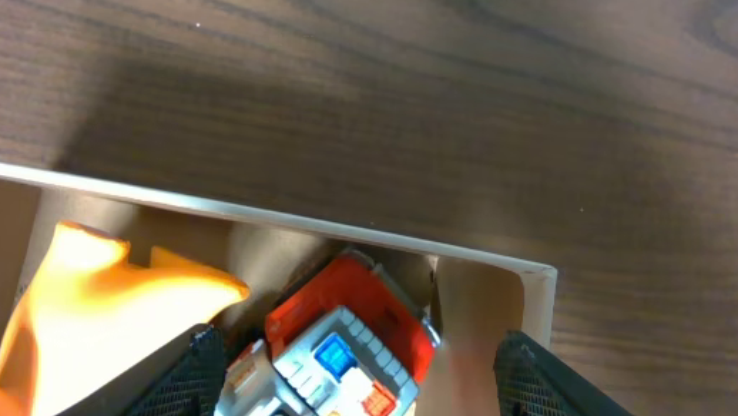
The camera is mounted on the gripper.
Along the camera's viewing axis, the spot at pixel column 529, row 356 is 84 millimeters out.
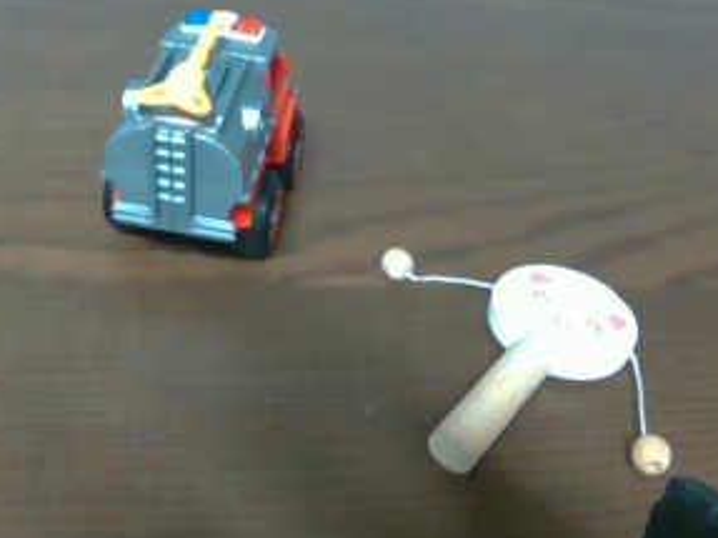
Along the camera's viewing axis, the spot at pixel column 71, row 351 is 259 millimeters out.
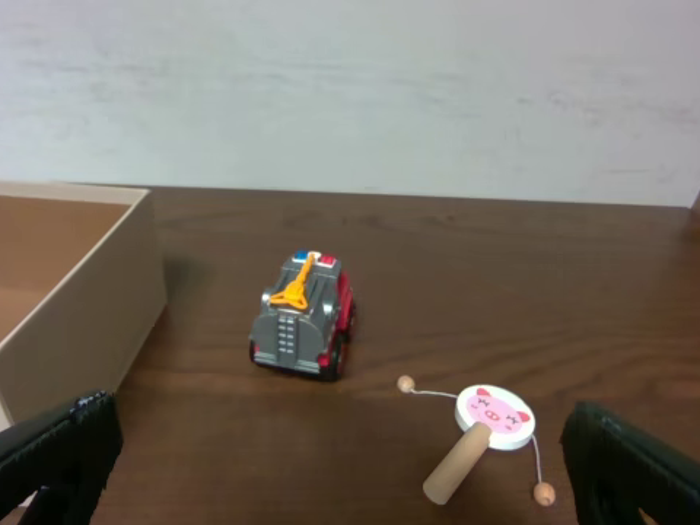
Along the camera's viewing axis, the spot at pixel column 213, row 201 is 572 millimeters out.
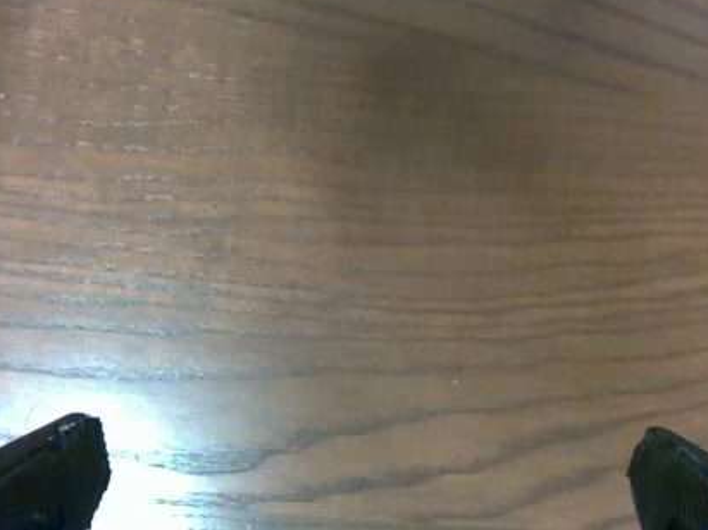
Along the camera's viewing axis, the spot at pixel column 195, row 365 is 222 millimeters out.
